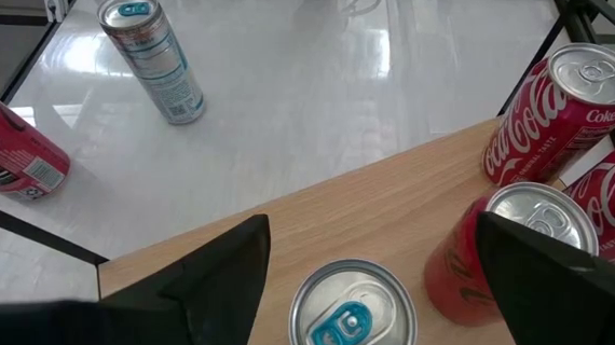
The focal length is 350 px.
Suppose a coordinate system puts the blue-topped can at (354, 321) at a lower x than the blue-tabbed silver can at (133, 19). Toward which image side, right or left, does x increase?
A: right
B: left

B

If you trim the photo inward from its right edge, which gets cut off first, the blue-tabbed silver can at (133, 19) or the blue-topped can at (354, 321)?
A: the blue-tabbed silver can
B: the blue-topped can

B

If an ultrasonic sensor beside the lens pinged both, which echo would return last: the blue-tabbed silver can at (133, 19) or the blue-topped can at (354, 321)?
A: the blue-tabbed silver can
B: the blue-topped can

A

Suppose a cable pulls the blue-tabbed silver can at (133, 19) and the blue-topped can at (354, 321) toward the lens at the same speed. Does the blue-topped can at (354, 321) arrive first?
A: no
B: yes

B

